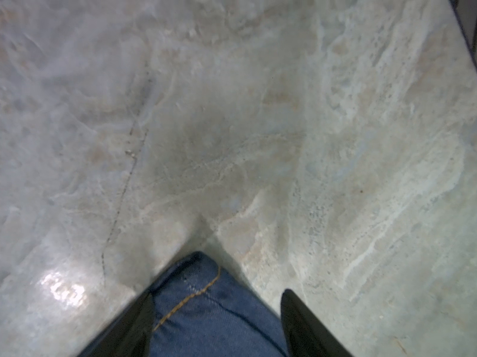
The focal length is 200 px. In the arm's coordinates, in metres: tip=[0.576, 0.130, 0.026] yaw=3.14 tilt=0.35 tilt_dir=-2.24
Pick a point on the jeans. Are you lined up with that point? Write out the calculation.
Jeans: pixel (212, 320)
Where the gripper would land: (214, 283)
Error right in the picture ≈ -0.001 m
Error up in the picture ≈ -0.020 m
Picture right, in the arm's axes = (cos(yaw), sin(yaw)) = (cos(3.14), sin(3.14)) = (-1.000, 0.002)
Picture up, in the arm's axes = (-sin(yaw), cos(yaw)) = (-0.002, -1.000)
Move = error right * picture right + error up * picture up = -0.001 * (-1.000, 0.002) + (-0.020) * (-0.002, -1.000) = (0.001, 0.020) m
Goal = tip + move = (0.576, 0.130) + (0.001, 0.020) = (0.577, 0.150) m
Length of the move = sqrt(0.001^2 + 0.020^2) = 0.02002 m
Lined up (within 0.02 m)? 0.02002 >= 0.02, so no
